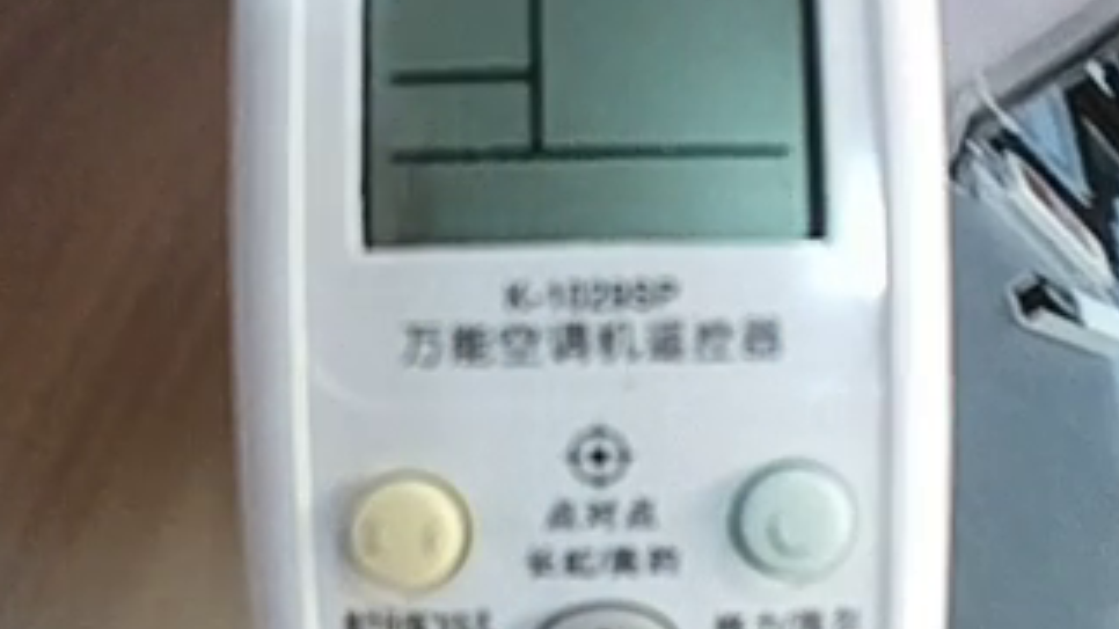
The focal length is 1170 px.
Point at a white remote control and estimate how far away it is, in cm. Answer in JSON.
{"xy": [592, 272], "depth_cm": 7.2}
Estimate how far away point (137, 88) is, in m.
0.368
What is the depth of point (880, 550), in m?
0.074
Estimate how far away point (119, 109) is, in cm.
35.8
